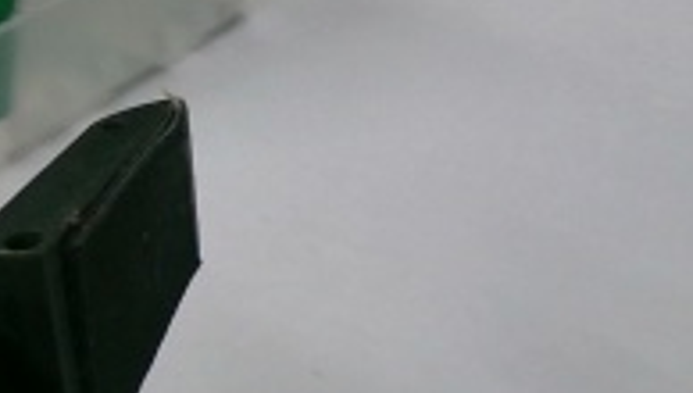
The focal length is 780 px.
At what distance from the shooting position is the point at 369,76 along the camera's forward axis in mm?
307

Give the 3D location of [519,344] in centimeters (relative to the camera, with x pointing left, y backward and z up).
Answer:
(-4.6, -20.7, -3.9)

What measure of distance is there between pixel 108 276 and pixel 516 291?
160 mm

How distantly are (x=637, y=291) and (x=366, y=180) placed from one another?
9.3cm

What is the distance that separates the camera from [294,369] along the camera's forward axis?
0.21 meters

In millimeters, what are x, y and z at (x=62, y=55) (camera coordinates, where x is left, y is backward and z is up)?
(102, -284, 51)

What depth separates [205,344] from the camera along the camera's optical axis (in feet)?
0.72

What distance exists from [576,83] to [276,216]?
126 mm

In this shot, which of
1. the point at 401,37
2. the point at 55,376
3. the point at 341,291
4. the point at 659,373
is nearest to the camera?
the point at 55,376

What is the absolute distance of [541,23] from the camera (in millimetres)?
326

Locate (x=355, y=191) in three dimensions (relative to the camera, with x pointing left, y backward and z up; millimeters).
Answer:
(-3, -257, 2)

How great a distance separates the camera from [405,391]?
201 millimetres

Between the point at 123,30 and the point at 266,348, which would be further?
the point at 123,30

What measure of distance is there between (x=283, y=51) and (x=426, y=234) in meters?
0.12

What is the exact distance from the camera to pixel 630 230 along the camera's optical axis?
0.23 m

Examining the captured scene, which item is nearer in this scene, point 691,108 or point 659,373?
point 659,373

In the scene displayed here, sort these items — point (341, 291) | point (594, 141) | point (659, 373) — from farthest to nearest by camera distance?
point (594, 141)
point (341, 291)
point (659, 373)

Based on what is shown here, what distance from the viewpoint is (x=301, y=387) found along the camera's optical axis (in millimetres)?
205

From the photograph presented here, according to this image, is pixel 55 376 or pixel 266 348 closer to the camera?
pixel 55 376

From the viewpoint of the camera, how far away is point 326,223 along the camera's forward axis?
24.8cm

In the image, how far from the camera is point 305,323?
221 millimetres

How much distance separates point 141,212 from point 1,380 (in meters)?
0.02

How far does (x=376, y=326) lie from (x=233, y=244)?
0.06 meters
